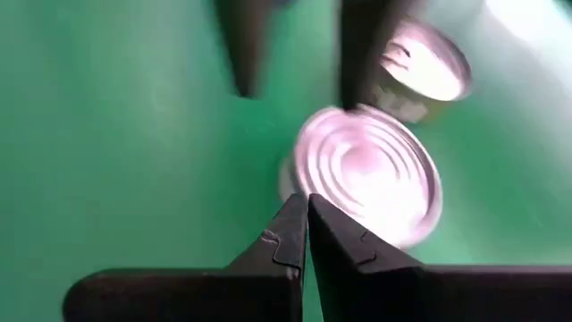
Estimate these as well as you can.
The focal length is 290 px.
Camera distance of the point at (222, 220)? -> The point at (222, 220) has a depth from the camera of 155 millimetres.
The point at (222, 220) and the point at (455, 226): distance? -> Between the point at (222, 220) and the point at (455, 226), the distance is 147 millimetres.
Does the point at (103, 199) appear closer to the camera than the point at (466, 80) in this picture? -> Yes
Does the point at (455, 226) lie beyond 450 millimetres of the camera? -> No
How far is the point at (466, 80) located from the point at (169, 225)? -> From the point at (466, 80) to the point at (169, 225) it is 225 millimetres.
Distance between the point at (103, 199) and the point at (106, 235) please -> Between the point at (103, 199) and the point at (106, 235), the distance is 20 millimetres.
